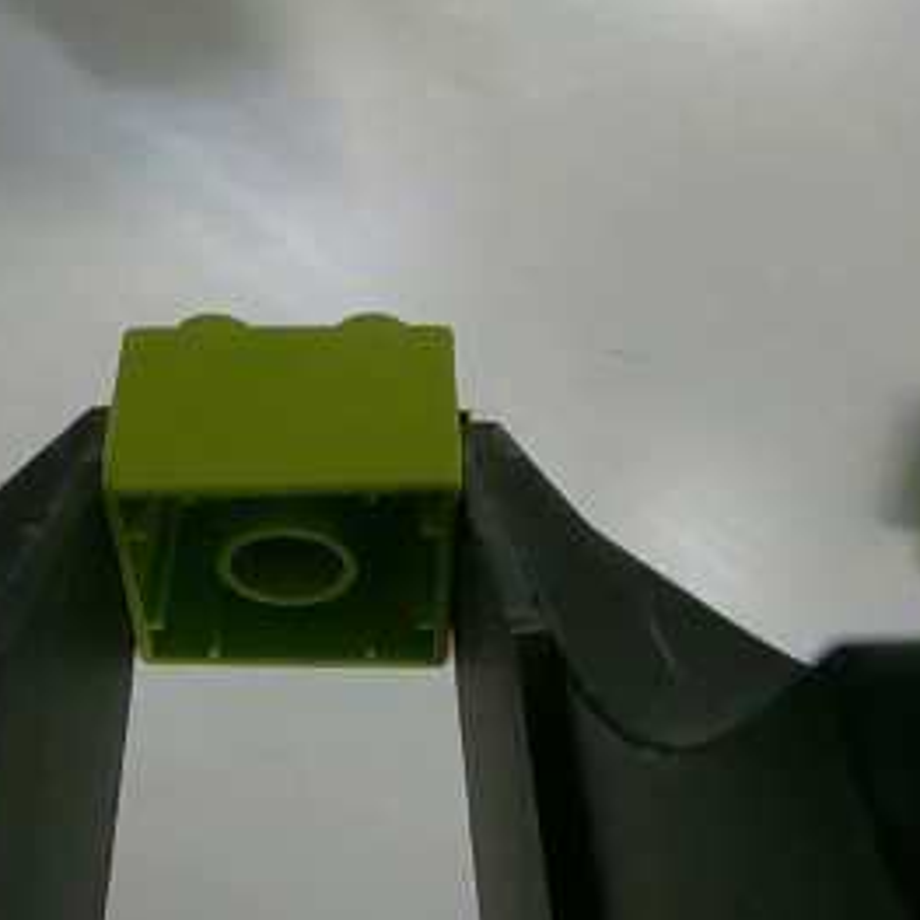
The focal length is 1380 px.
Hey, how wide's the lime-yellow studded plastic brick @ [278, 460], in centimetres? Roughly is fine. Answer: 3 cm
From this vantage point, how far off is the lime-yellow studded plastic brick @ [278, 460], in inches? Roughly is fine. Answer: 5 in
